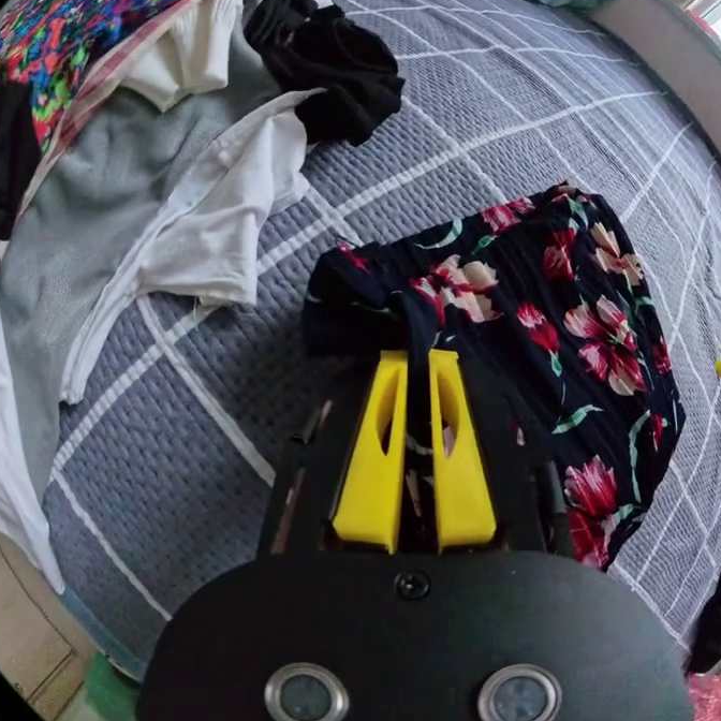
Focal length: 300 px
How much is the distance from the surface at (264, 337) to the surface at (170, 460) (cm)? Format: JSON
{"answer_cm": 11.3}
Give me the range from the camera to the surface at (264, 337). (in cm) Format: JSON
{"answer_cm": 21.0}
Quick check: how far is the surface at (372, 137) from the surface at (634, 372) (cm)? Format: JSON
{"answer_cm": 31.8}
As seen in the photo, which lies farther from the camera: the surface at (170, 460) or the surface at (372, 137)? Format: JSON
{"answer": "surface at (372, 137)"}
